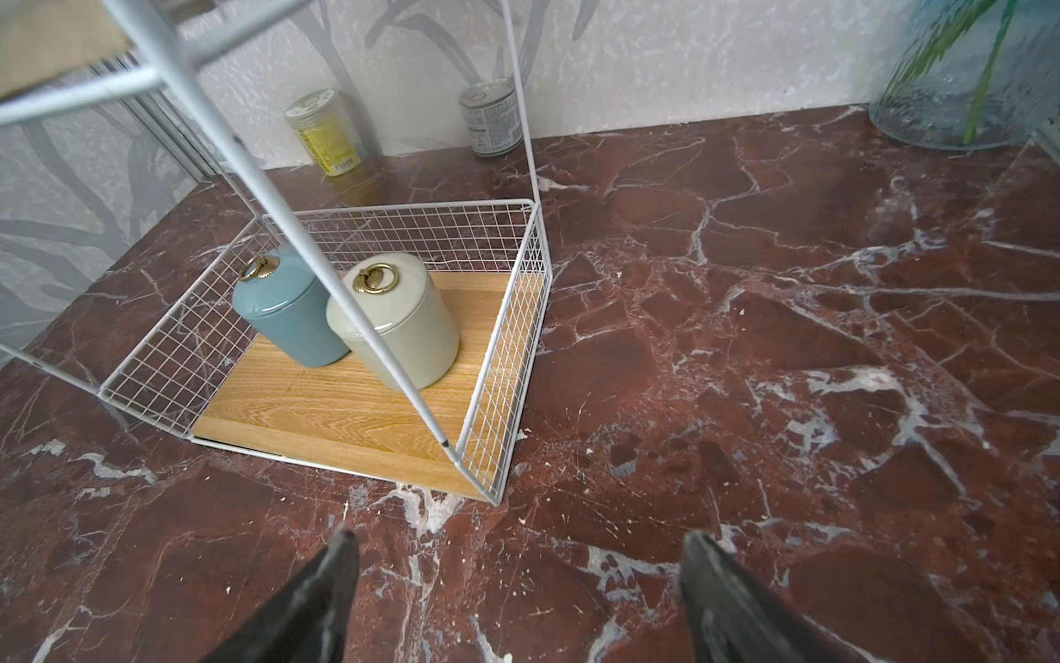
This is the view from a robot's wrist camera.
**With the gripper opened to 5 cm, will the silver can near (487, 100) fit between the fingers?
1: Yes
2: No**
2

